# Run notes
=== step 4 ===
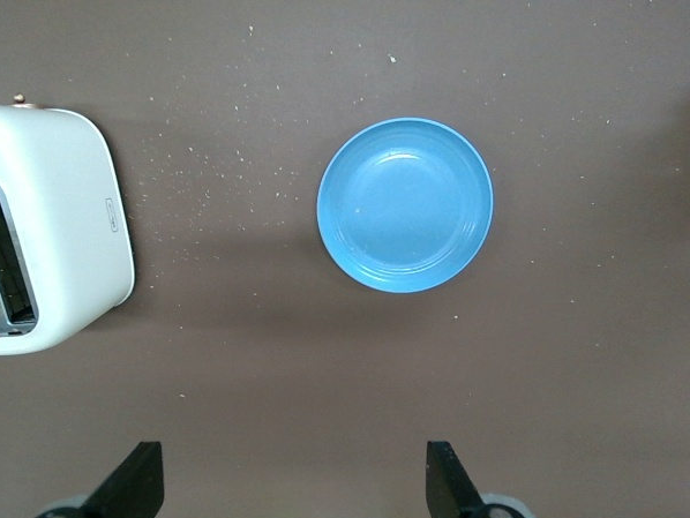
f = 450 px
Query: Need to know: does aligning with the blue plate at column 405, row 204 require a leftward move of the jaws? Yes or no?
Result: No.
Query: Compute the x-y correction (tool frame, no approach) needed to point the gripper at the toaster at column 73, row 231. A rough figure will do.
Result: About 227 millimeters to the left and 87 millimeters up.
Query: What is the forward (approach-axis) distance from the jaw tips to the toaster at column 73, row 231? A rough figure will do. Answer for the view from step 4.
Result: Estimated 263 millimeters.
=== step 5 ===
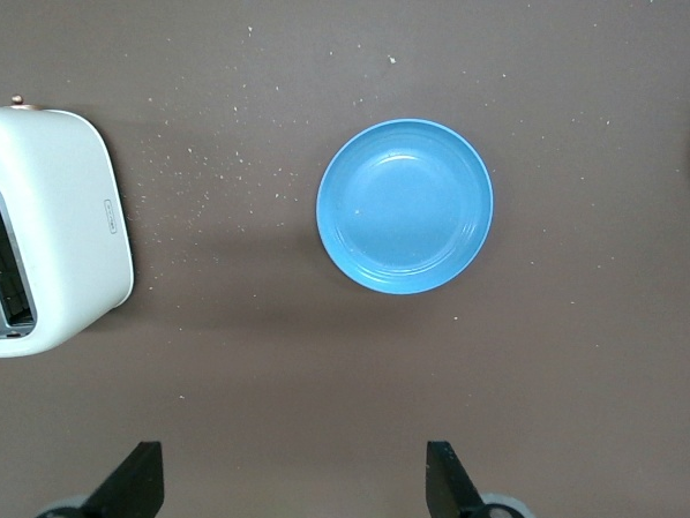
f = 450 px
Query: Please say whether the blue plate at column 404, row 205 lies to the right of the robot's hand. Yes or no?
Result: Yes.
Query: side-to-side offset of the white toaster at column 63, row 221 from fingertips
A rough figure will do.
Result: It's 229 millimeters to the left.
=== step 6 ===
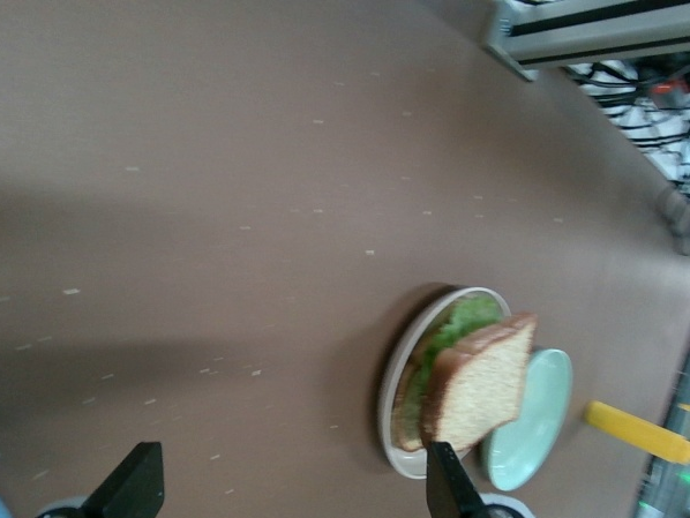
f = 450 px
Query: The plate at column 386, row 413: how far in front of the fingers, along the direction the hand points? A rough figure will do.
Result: 219 millimeters.
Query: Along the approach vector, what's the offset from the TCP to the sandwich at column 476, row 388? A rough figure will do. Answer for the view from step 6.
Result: 216 millimeters.
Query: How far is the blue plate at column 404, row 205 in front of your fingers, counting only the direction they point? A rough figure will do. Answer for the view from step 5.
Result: Close to 365 millimeters.
